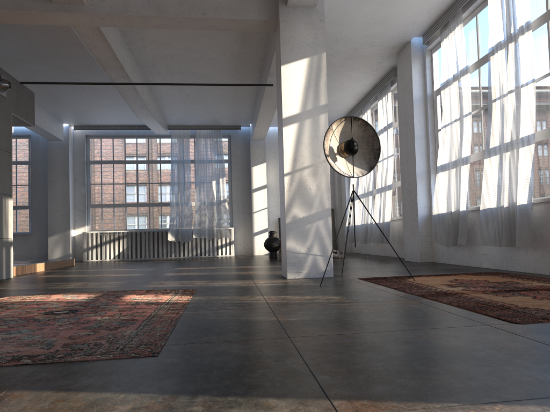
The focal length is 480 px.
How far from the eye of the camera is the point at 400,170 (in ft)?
32.1

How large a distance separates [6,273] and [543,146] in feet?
26.1

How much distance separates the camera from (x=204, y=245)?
560 inches

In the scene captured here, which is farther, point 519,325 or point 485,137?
point 485,137

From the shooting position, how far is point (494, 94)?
630cm

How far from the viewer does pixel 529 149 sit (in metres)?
5.46

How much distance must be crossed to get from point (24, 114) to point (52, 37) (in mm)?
1473

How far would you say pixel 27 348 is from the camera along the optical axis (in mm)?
2356

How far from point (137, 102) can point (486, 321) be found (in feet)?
30.0

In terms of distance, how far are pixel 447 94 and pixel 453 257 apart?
262 centimetres

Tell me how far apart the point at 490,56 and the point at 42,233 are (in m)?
12.8

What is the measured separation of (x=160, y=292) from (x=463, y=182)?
15.2 feet

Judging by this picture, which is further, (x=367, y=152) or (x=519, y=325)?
(x=367, y=152)

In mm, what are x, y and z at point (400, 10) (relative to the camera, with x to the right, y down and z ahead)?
(1635, -3187, 7371)

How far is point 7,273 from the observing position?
24.9ft

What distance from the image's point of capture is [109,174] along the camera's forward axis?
1420 centimetres

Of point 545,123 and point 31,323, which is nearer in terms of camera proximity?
point 31,323

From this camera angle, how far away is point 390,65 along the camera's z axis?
31.9 feet

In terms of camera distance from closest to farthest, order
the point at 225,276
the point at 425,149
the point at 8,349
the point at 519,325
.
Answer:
the point at 8,349
the point at 519,325
the point at 225,276
the point at 425,149

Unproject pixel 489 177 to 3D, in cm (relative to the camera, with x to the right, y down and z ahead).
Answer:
(255, -51, 626)

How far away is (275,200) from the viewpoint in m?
14.9

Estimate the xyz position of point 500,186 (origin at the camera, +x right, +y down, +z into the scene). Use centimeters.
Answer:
(259, -37, 600)

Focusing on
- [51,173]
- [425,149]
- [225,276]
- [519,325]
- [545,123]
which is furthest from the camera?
[51,173]
